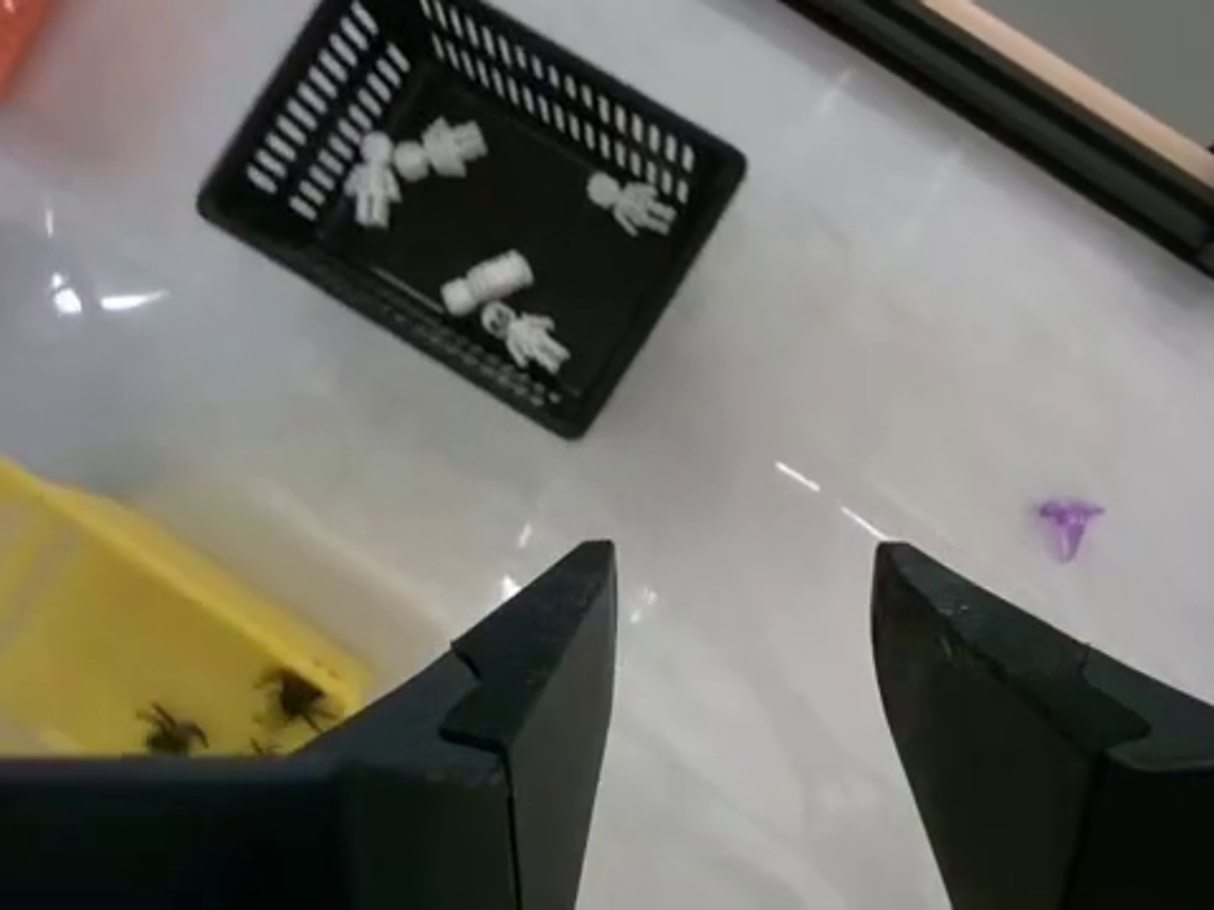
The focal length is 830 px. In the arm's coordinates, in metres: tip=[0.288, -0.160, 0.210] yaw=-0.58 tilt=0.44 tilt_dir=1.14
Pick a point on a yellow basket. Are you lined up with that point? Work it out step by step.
Yellow basket: at (67, 630)
Going straight down, the gripper lands at: (746, 540)
Error right in the image: about -0.266 m
Error up in the image: about -0.038 m
Image right, in the arm's axes = (cos(yaw), sin(yaw)) = (cos(-0.58), sin(-0.58)) = (0.836, -0.548)
Image up, in the arm's axes = (-sin(yaw), cos(yaw)) = (0.548, 0.836)
Move = error right * image right + error up * image up = -0.266 * (0.836, -0.548) + (-0.038) * (0.548, 0.836) = (-0.243, 0.114) m
Target = tip + move = (0.288, -0.160) + (-0.243, 0.114) = (0.045, -0.046) m
Distance to move = sqrt((-0.243)^2 + 0.114^2) = 0.268 m
Lined up (within 0.02 m)? 0.268 >= 0.02, so no
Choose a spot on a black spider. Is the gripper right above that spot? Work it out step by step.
Black spider: at (173, 736)
Going straight down, the gripper lands at: (746, 540)
Error right in the image: about -0.221 m
Error up in the image: about -0.078 m
Image right, in the arm's axes = (cos(yaw), sin(yaw)) = (cos(-0.58), sin(-0.58)) = (0.836, -0.548)
Image up, in the arm's axes = (-sin(yaw), cos(yaw)) = (0.548, 0.836)
Move = error right * image right + error up * image up = -0.221 * (0.836, -0.548) + (-0.078) * (0.548, 0.836) = (-0.228, 0.056) m
Target = tip + move = (0.288, -0.160) + (-0.228, 0.056) = (0.060, -0.104) m
Distance to move = sqrt((-0.228)^2 + 0.056^2) = 0.235 m
Lined up (within 0.02 m)? 0.235 >= 0.02, so no
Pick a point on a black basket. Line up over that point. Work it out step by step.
Black basket: at (398, 64)
Going straight down, the gripper lands at: (746, 540)
Error right in the image: about -0.133 m
Error up in the image: about 0.182 m
Image right, in the arm's axes = (cos(yaw), sin(yaw)) = (cos(-0.58), sin(-0.58)) = (0.836, -0.548)
Image up, in the arm's axes = (-sin(yaw), cos(yaw)) = (0.548, 0.836)
Move = error right * image right + error up * image up = -0.133 * (0.836, -0.548) + 0.182 * (0.548, 0.836) = (-0.011, 0.225) m
Target = tip + move = (0.288, -0.160) + (-0.011, 0.225) = (0.277, 0.065) m
Distance to move = sqrt((-0.011)^2 + 0.225^2) = 0.225 m
Lined up to begin with (within 0.02 m)? 0.225 >= 0.02, so no
